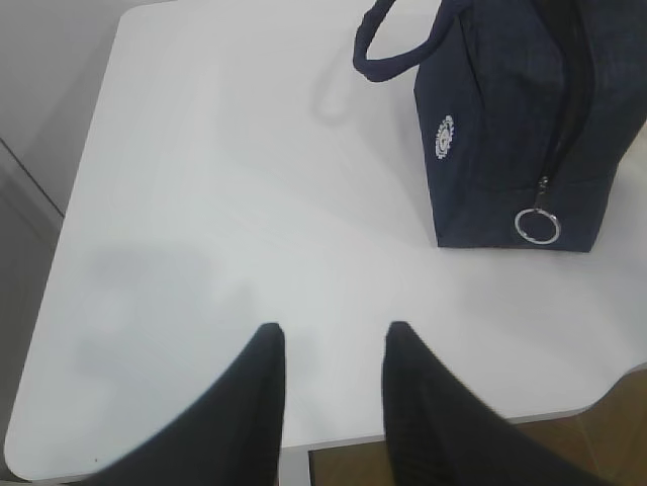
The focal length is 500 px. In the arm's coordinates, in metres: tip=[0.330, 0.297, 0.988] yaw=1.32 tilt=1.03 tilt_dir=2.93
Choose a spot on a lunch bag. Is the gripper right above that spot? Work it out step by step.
Lunch bag: pixel (521, 122)
Spot straight below the gripper: below the picture
Gap right in the picture: about 0.110 m
Gap up in the picture: about 0.190 m
Picture right, in the arm's axes = (cos(yaw), sin(yaw)) = (cos(1.32), sin(1.32)) = (0.248, 0.969)
Picture up, in the arm's axes = (-sin(yaw), cos(yaw)) = (-0.969, 0.248)
Move = gap right * picture right + gap up * picture up = 0.110 * (0.248, 0.969) + 0.190 * (-0.969, 0.248) = (-0.157, 0.154) m
Goal = tip + move = (0.330, 0.297) + (-0.157, 0.154) = (0.173, 0.451) m
Length of the move = sqrt((-0.157)^2 + 0.154^2) = 0.220 m
Lined up (within 0.02 m)? 0.220 >= 0.02, so no
